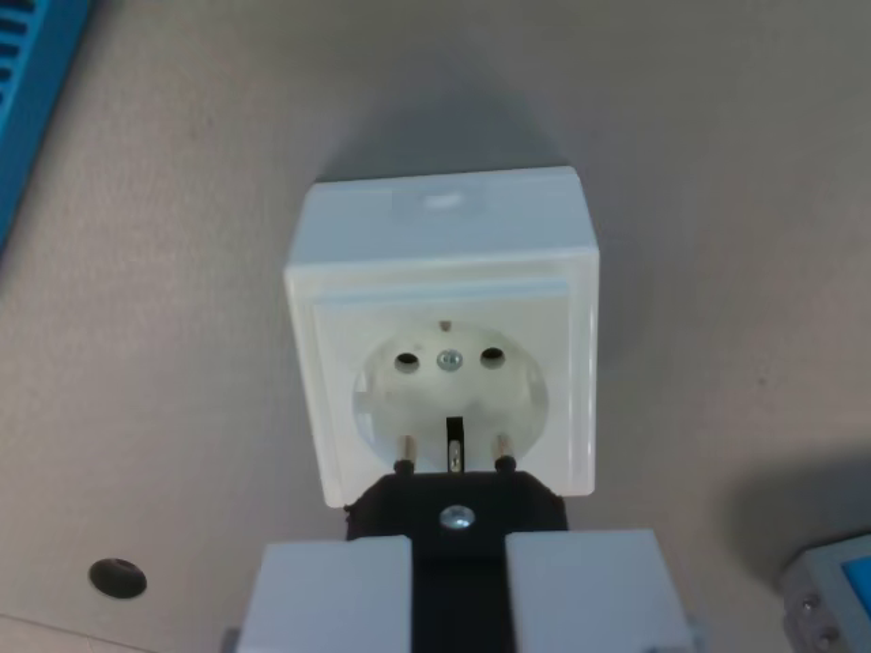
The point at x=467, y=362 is 3 cm above the work surface.
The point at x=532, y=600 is 12 cm above the work surface.
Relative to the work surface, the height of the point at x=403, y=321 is 5 cm.
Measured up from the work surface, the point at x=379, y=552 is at 11 cm.
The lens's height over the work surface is 19 cm.
